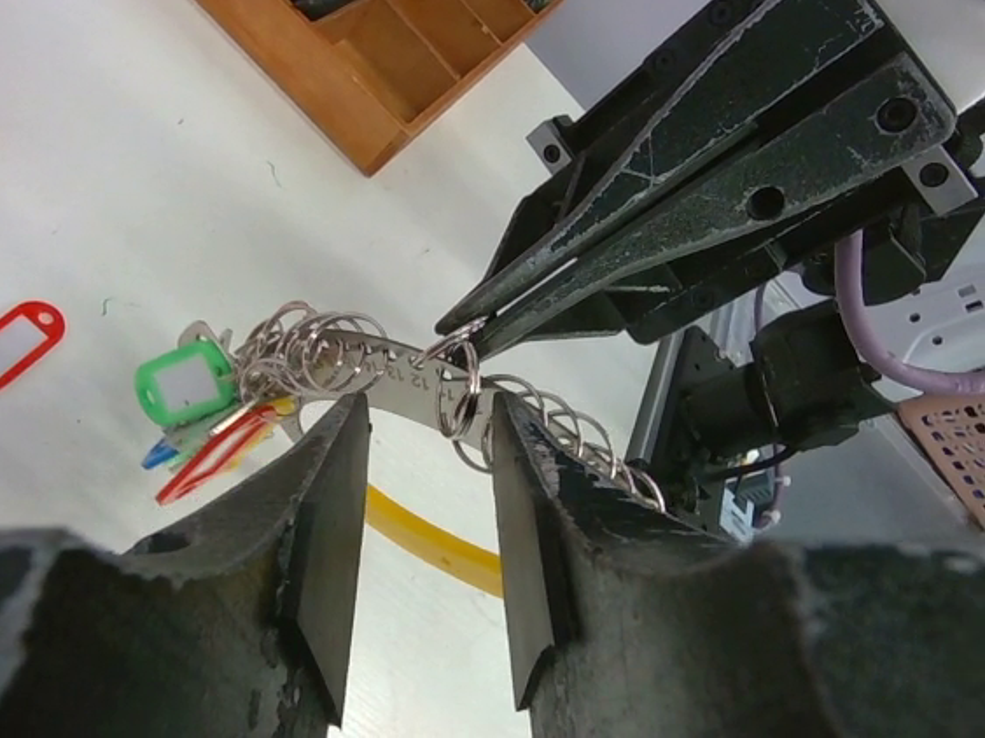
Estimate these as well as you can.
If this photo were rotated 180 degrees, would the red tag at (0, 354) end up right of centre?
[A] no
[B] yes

B

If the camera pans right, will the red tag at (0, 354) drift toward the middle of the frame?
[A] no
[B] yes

A

